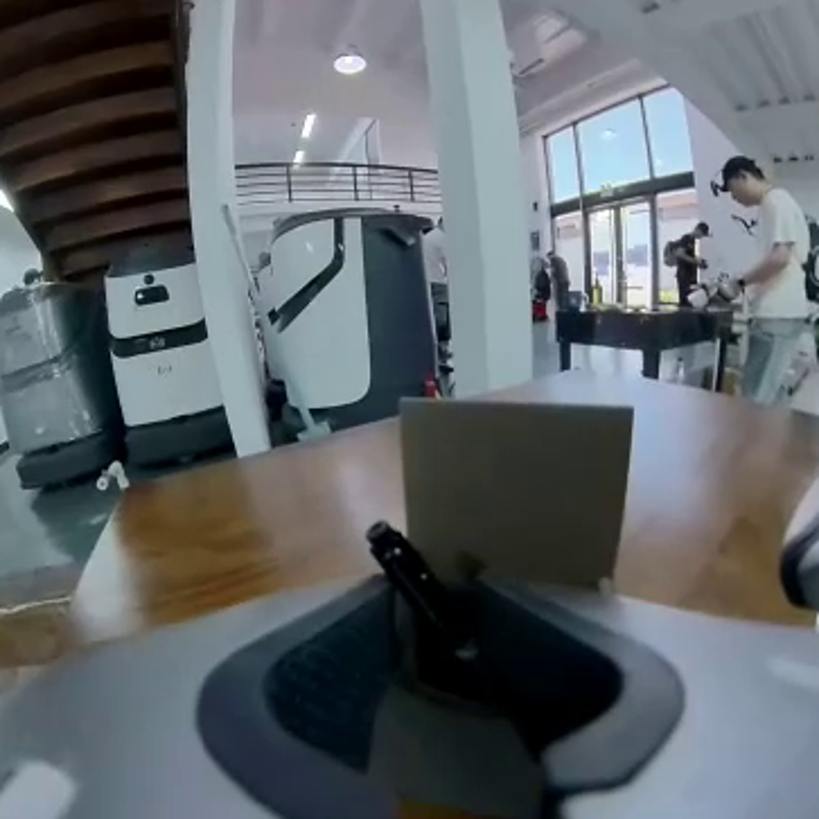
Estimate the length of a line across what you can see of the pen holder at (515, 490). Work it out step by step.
True span ≈ 8.1 cm
Edge pixels: (404, 489), (625, 496)
Apparent span = √((625 − 404)² + (496 − 489)²) = 221 px
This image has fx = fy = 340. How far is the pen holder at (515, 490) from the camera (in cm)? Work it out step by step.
Distance from the camera = focal length × true span / apparent span = 340 × 8.1 / 221 = 12.5 cm
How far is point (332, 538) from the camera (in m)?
0.301
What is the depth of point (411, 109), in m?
5.488
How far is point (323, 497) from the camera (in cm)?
37.0
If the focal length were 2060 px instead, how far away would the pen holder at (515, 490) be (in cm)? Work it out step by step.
Distance from the camera = focal length × true span / apparent span = 2060 × 8.1 / 221 = 75.5 cm
